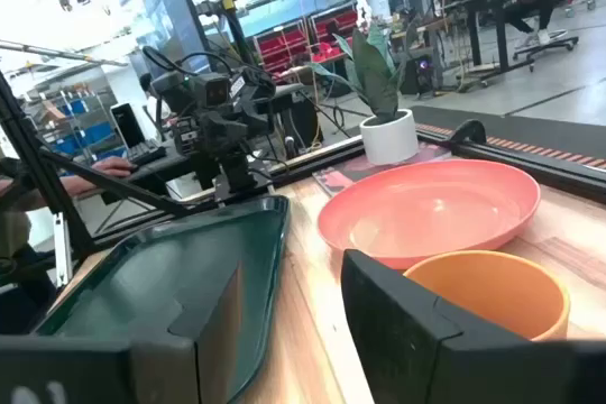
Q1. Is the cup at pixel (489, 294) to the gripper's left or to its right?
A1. Right.

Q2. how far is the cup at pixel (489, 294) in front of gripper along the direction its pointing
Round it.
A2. 0.09 metres.

